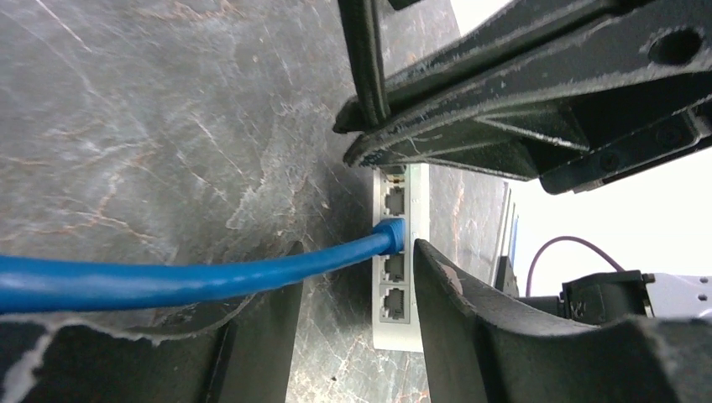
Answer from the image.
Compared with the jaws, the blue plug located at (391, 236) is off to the right.
